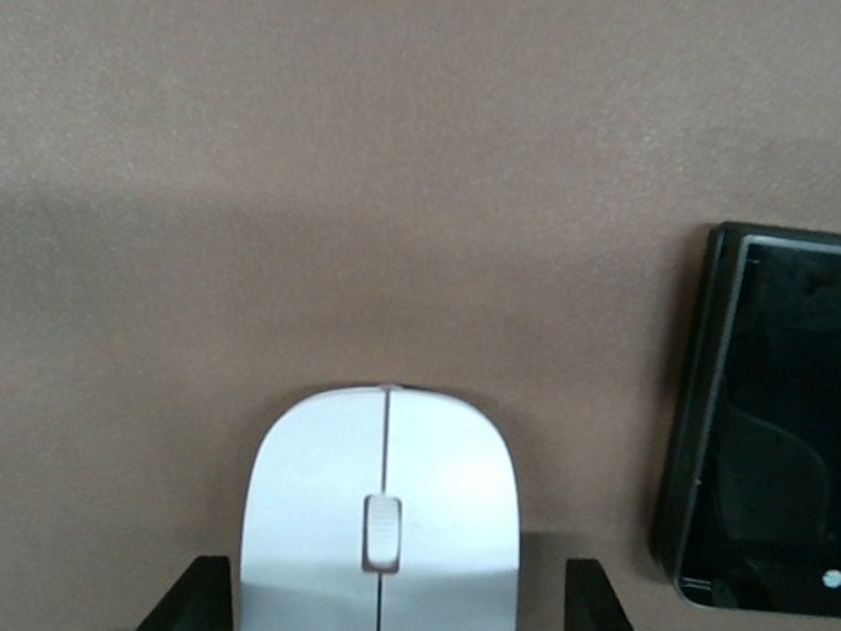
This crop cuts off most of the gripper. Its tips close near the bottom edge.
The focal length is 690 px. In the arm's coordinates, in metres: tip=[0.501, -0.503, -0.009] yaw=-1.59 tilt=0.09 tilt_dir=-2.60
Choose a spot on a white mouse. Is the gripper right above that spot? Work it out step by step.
White mouse: pixel (380, 582)
Spot straight below the gripper: (397, 609)
Gap right in the picture ≈ -0.002 m
Gap up in the picture ≈ 0.021 m
Picture right, in the arm's axes = (cos(yaw), sin(yaw)) = (cos(-1.59), sin(-1.59)) = (-0.019, -1.000)
Picture up, in the arm's axes = (-sin(yaw), cos(yaw)) = (1.000, -0.019)
Move = gap right · picture right + gap up · picture up = -0.002 · (-0.019, -1.000) + 0.021 · (1.000, -0.019) = (0.021, 0.002) m
Target = tip + move = (0.501, -0.503) + (0.021, 0.002) = (0.522, -0.501) m
Distance to move = √(0.021² + 0.002²) = 0.021 m
Lined up (within 0.02 m)? 0.021 ≥ 0.02, so no
